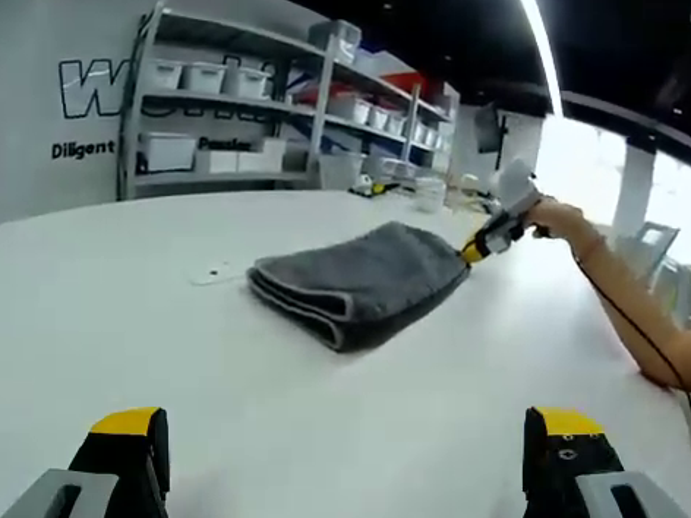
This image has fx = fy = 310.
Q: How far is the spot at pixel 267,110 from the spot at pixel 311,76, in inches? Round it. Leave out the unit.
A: 31
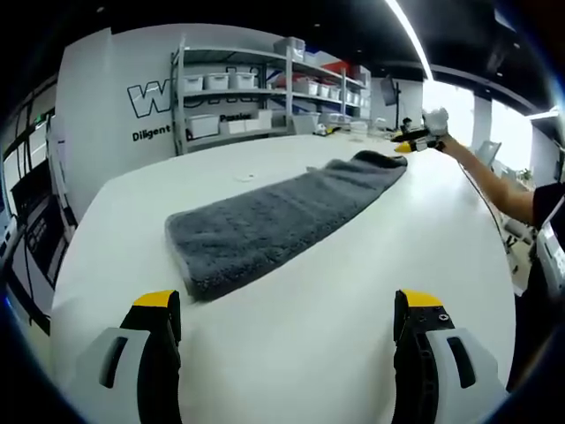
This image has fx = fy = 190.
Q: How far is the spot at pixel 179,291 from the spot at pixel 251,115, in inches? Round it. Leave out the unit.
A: 118
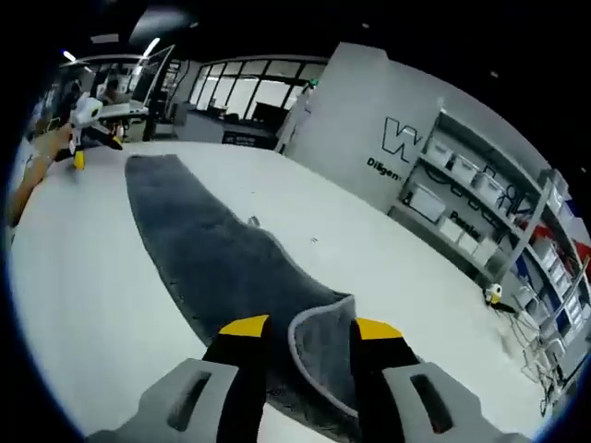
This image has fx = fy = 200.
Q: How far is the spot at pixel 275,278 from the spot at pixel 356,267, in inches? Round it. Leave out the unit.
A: 7
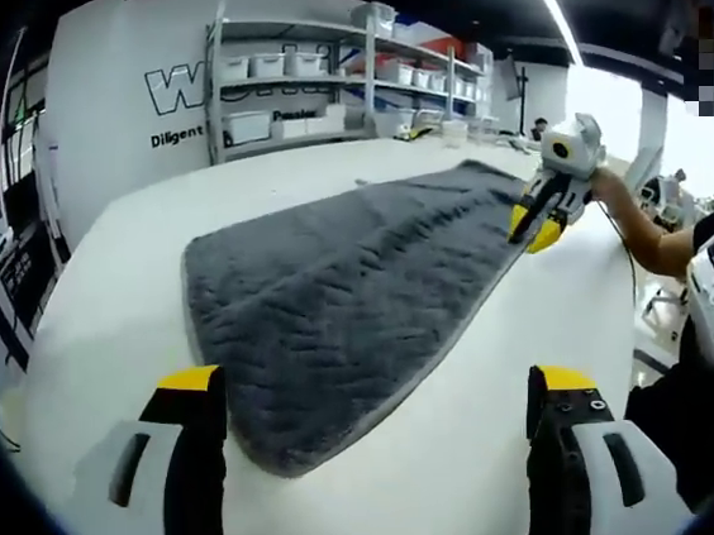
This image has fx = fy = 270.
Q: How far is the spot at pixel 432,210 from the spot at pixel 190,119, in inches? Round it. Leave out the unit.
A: 102
